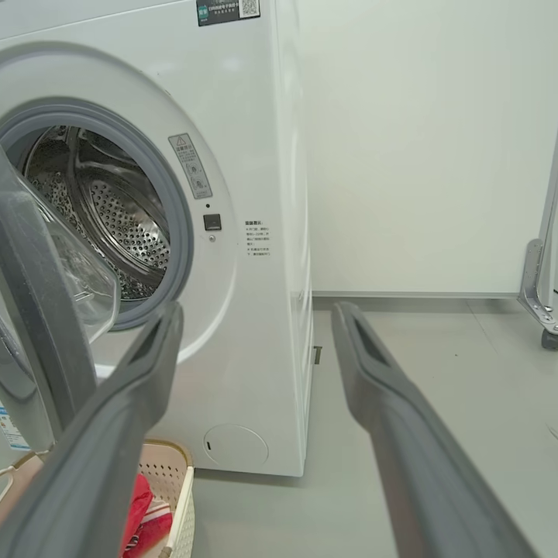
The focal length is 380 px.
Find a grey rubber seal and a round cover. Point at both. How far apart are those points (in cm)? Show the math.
Grey rubber seal: at (181, 232), depth ≈ 46.1 cm
Round cover: at (235, 446), depth ≈ 57.0 cm
Gap in the image plane ≈ 31.4 cm
Depth gap = 57.0 - 46.1 = 10.9 cm
Distance = √(gap in the image plane² + depth gap²) = √(31.4² + 10.9²) = 33.2 cm
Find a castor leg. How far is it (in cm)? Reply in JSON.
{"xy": [544, 315], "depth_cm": 84.1}
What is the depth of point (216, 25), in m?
0.347
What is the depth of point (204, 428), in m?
0.569
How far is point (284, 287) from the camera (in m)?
0.452
